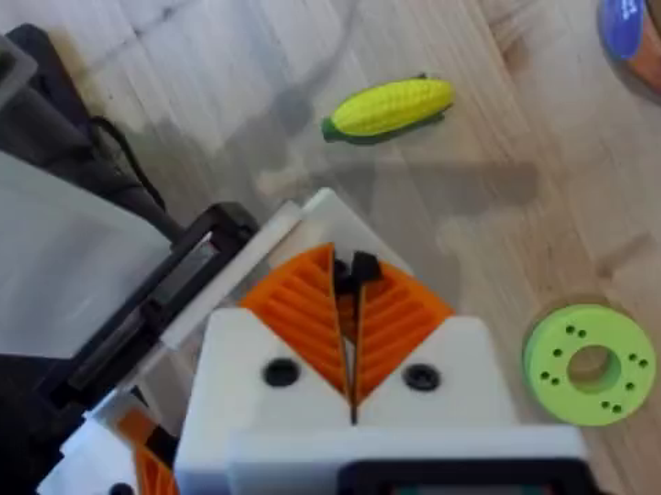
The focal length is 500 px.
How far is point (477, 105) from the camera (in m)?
0.358
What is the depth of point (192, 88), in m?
0.369
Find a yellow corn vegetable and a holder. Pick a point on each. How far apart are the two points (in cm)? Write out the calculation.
Yellow corn vegetable: pixel (391, 106), depth ≈ 33.2 cm
Holder: pixel (313, 217), depth ≈ 19.7 cm
Difference across the image ≈ 9.1 cm
Depth difference = 33.2 − 19.7 = 13.5 cm
Total distance = √(difference across the image² + depth difference²) = √(9.1² + 13.5²) = 16.3 cm
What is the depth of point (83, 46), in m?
0.369
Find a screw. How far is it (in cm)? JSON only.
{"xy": [364, 268], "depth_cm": 18.0}
